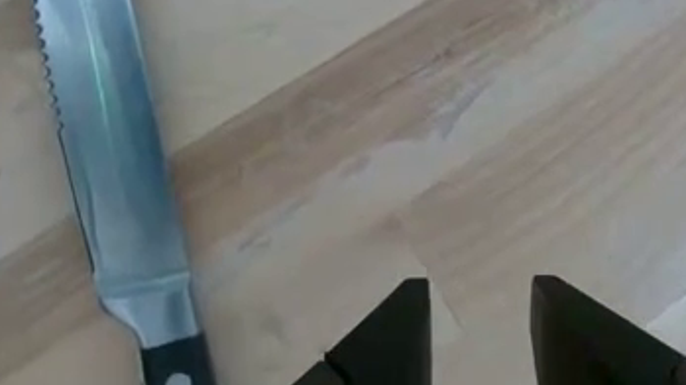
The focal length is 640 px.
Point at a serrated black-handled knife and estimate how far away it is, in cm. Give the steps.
Pixel: (105, 164)
Endpoints: (62, 143), (156, 122)
Span in pixels = √((156 - 62)² + (143 - 122)²) = 96 px
Actual span ≈ 2.0 cm
Distance = focal length · actual span / span in pixels = 640 · 2.0 / 96 = 13.3 cm
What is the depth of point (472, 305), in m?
0.185
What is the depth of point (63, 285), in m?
0.142
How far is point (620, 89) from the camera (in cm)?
18.7
